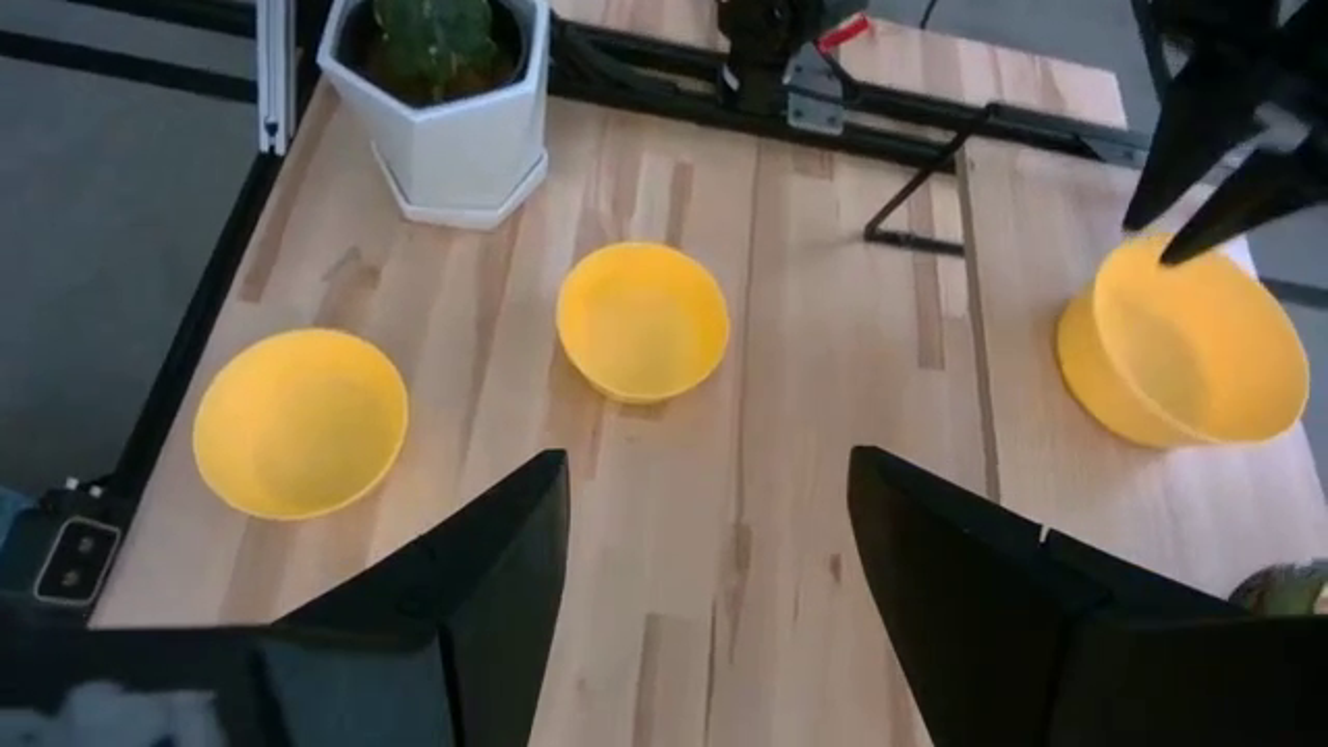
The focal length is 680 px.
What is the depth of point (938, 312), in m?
0.557
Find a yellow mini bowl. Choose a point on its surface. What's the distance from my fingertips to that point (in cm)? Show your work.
Where the fingertips would meet: at (727, 490), depth ≈ 10.9 cm
Yellow mini bowl: at (1177, 343), depth ≈ 36.9 cm
Ahead = object depth - fingertip depth = 36.9 - 10.9 = 26.0 cm
Right of the fingertips ≈ 27.5 cm
Down from the fingertips ≈ -3.6 cm
Distance = √(ahead² + right² + down²) = √(26.0² + 27.5² + (-3.6)²) = 38.0 cm
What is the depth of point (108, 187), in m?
1.341
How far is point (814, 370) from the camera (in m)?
0.519
